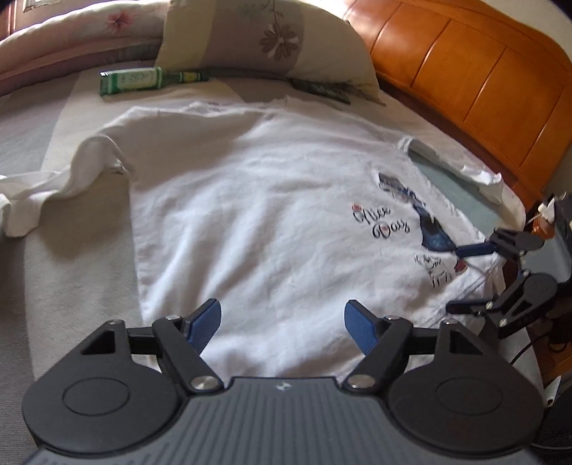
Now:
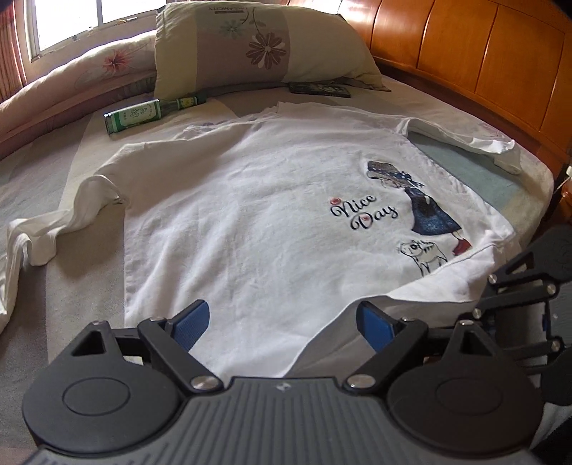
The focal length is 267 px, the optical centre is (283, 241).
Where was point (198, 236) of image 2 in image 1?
[224, 223]
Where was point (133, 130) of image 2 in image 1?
[130, 96]
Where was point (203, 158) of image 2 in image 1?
[216, 138]
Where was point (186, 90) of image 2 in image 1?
[190, 64]
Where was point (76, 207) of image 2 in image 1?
[73, 170]
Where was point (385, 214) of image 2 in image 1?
[399, 226]
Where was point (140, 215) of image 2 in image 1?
[149, 190]
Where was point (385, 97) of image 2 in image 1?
[381, 110]
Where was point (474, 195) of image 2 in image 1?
[466, 219]
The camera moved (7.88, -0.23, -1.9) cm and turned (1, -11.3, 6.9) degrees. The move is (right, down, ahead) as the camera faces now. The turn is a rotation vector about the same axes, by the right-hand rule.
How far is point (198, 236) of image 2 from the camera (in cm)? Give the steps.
In image 1: (224, 223)
Lens distortion: small
Corrected for the turn = (224, 223) rotated by (-1, 11.3, -6.9) degrees = (276, 232)
Disparity in x = 276 - 198 = 78 px
Pixels from centre = 276 - 283 = -7 px
Depth = (focal length * move right - pixels from centre * move ahead) / disparity = (267 * 7.88 - (-7) * (-1.9)) / 78 = (2103.96 - 13.3) / 78 = 2090.66 / 78 = 26.8 cm
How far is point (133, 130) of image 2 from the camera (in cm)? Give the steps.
In image 1: (130, 96)
Lens distortion: too large to triangulate
Estimated depth ~ 47.0 cm
